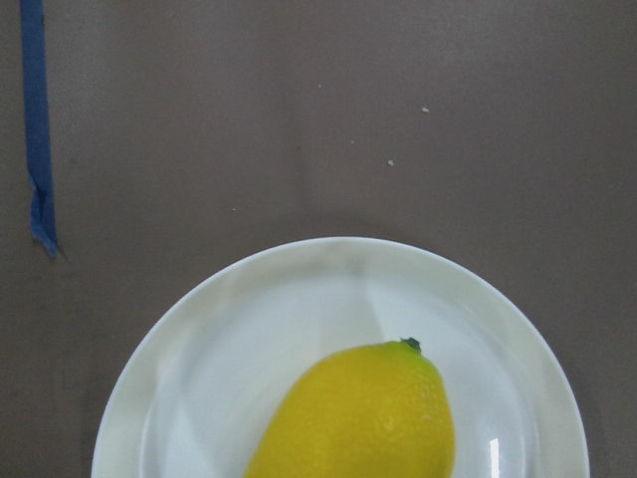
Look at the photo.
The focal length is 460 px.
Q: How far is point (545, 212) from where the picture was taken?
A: 19.9 cm from the camera.
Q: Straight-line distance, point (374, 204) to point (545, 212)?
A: Straight line: 7.4 cm.
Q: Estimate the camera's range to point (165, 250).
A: The camera is 19.2 cm from point (165, 250).
